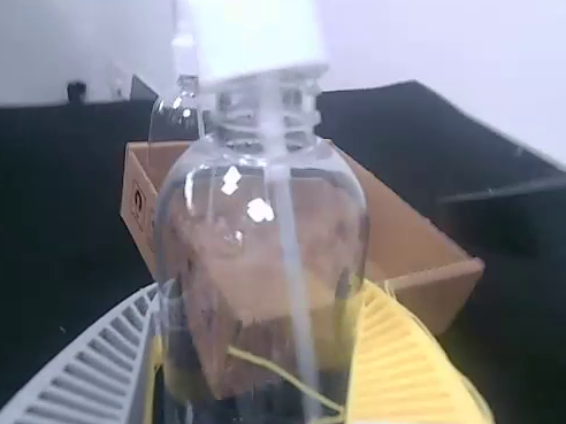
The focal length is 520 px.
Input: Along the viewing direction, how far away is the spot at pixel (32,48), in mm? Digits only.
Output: 1490
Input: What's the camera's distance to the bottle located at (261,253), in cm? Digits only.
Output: 9.4
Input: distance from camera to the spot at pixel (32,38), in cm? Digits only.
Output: 148.0
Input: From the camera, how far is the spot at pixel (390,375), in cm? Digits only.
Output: 9.4
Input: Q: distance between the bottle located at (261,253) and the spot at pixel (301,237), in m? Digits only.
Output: 0.008
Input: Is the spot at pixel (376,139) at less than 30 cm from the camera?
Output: no
